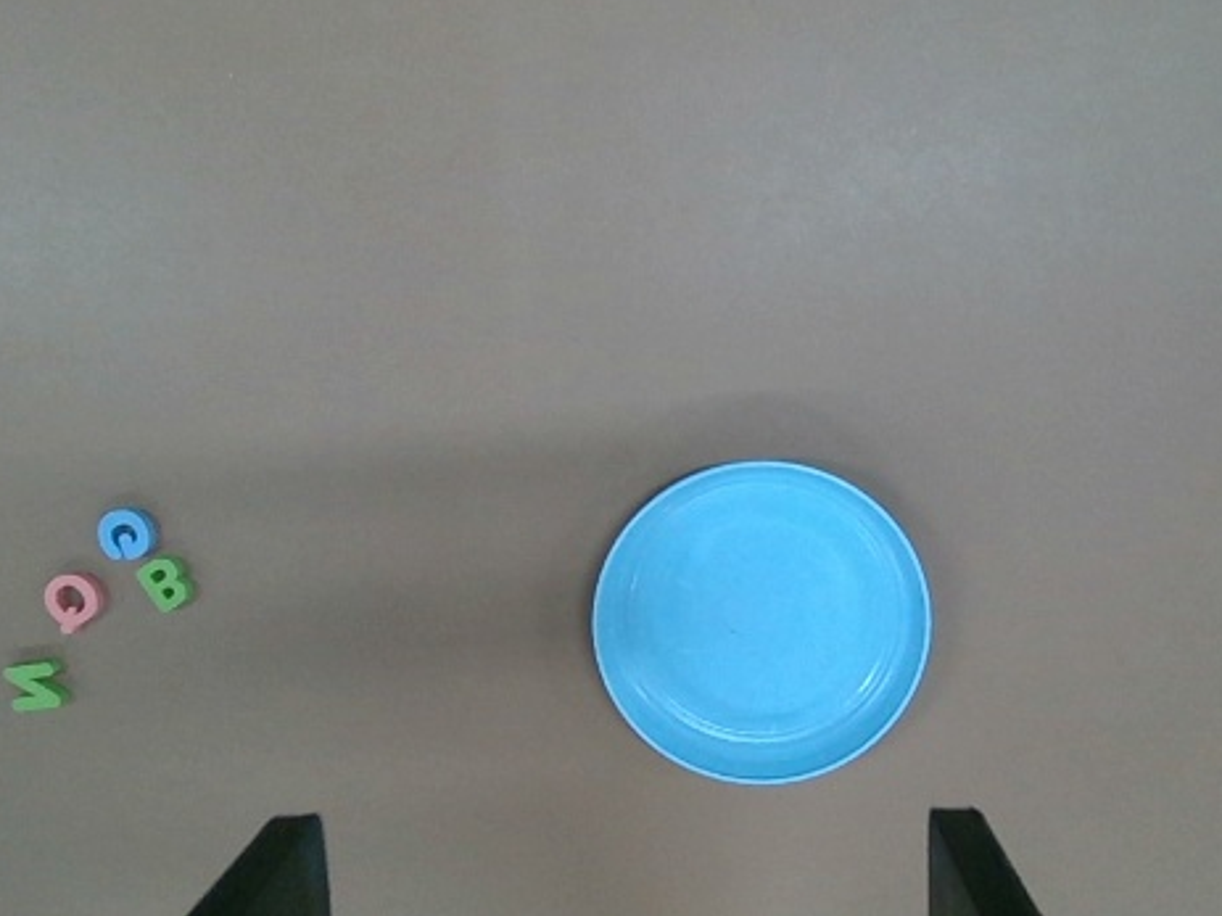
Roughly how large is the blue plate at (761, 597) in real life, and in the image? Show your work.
True size ≈ 19.7 cm
Edge pixels: (595, 622), (930, 622)
Apparent size = 930 - 595 = 335 px
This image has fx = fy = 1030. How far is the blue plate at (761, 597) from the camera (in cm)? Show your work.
Distance = focal length × true size / apparent size = 1030 × 19.7 / 335 = 60.6 cm
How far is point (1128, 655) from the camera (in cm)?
62.2
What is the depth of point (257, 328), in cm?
60.0
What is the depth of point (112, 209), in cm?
59.1
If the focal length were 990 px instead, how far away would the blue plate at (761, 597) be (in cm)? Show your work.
Distance = focal length × true size / apparent size = 990 × 19.7 / 335 = 58.2 cm
